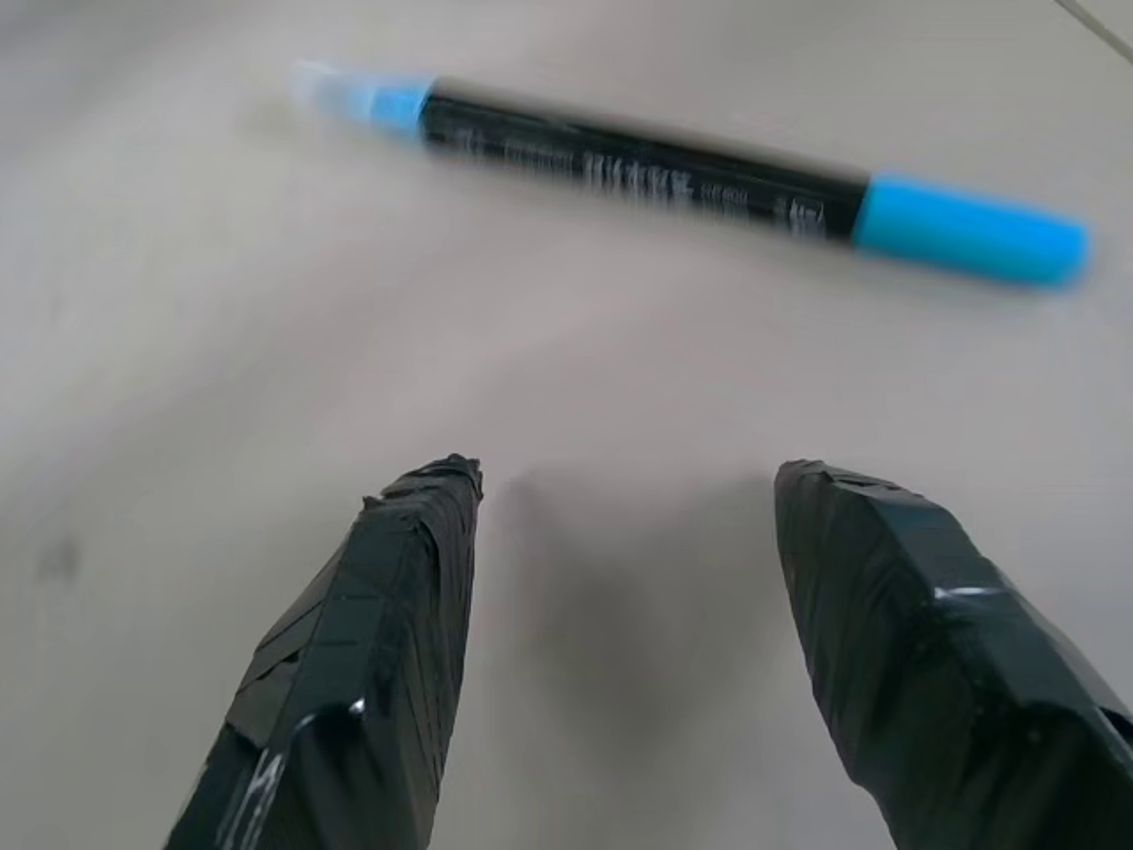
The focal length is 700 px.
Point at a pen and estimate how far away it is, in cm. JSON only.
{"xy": [882, 213], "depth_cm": 11.5}
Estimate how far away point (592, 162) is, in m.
0.13
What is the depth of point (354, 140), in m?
0.14
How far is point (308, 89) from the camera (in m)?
0.15
